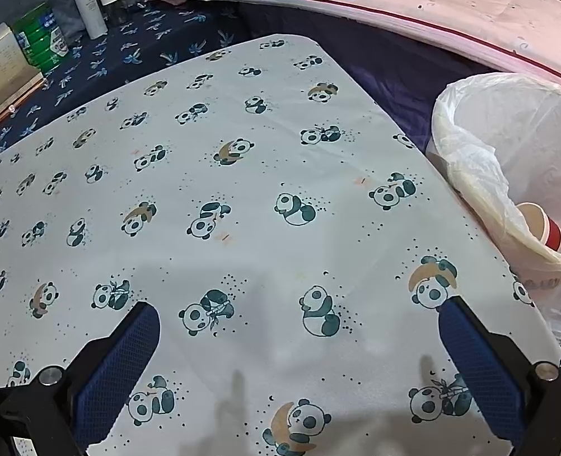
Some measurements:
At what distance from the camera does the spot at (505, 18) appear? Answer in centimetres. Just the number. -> 34
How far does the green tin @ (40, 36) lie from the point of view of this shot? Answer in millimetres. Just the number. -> 638
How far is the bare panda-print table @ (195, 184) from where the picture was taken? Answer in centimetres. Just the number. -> 29
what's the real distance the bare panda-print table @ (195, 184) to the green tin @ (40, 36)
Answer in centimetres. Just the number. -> 81
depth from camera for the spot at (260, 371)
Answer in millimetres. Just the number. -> 188
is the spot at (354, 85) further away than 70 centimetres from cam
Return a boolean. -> false
